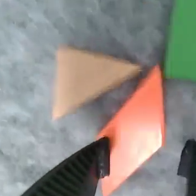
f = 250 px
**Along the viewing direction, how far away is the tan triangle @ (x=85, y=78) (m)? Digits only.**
0.118

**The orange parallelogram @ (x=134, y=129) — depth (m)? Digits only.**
0.109

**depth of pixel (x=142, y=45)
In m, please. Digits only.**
0.112

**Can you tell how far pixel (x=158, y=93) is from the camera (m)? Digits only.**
0.104

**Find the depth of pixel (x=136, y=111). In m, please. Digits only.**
0.107

